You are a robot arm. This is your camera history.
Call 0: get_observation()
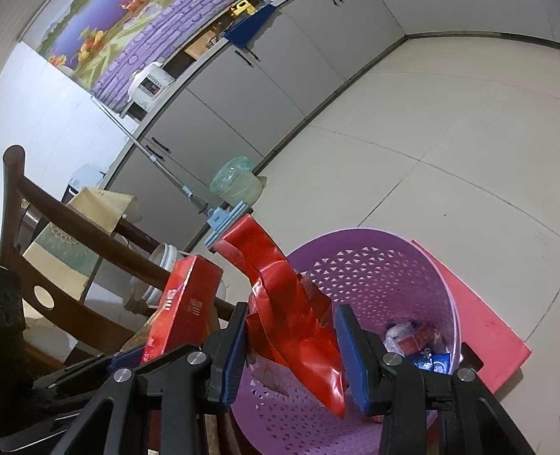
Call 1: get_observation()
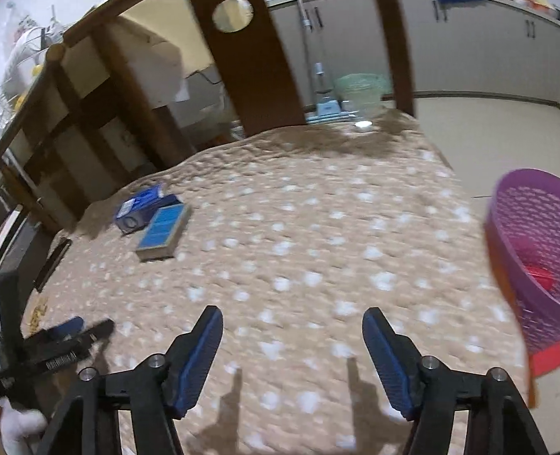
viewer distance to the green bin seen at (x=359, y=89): 3.7 feet
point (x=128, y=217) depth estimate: 1.1 feet
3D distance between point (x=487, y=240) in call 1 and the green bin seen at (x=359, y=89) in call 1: 4.0 feet
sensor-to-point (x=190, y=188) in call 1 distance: 1.2 feet
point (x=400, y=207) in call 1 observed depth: 0.7 feet
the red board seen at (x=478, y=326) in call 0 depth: 0.9 feet
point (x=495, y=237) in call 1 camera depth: 0.6 feet
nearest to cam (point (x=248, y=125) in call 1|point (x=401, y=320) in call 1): point (x=401, y=320) in call 1
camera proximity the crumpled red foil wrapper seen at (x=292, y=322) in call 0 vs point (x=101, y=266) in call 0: the crumpled red foil wrapper seen at (x=292, y=322) in call 0
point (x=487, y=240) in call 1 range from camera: 0.5 feet
